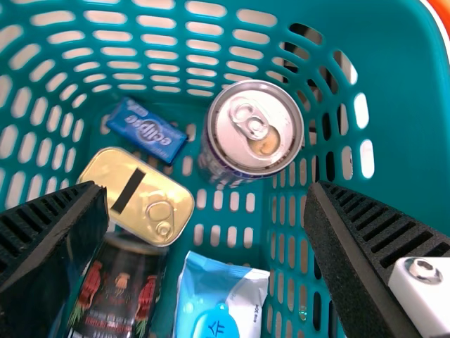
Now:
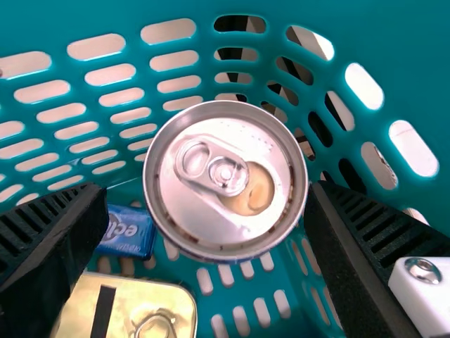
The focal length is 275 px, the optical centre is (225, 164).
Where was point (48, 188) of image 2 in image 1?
[119, 86]
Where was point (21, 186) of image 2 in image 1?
[103, 77]
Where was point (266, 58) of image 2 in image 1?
[314, 62]
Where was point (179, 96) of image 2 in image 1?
[242, 60]
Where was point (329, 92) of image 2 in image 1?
[342, 105]
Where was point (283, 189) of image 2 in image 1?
[283, 149]
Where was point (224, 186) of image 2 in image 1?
[252, 133]
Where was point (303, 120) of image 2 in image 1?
[319, 116]
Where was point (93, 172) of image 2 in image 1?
[154, 87]
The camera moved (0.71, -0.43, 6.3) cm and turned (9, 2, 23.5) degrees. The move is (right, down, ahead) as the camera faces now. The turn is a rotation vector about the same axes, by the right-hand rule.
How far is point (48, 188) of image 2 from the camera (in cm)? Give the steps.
In image 1: (119, 86)
Lens distortion: small
Corrected for the turn = (119, 86) rotated by (-9, -2, -23.5) degrees = (96, 179)
Parallax in x = 96 − 48 = 48 px
Pixels from centre = 96 − 225 = -129 px
Depth = (focal length × move right − pixels from centre × move ahead) / parallax = (275 × 0.71 − (-129) × 6.3) / 48 = (195.25 − (-812.7)) / 48 = 1007.95 / 48 = 21.0 cm
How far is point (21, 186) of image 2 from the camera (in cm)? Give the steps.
In image 1: (103, 77)
Lens distortion: small
Corrected for the turn = (103, 77) rotated by (-9, -2, -23.5) degrees = (78, 177)
Parallax in x = 78 − 21 = 57 px
Pixels from centre = 78 − 225 = -147 px
Depth = (focal length × move right − pixels from centre × move ahead) / parallax = (275 × 0.71 − (-147) × 6.3) / 57 = (195.25 − (-926.1)) / 57 = 1121.35 / 57 = 19.7 cm
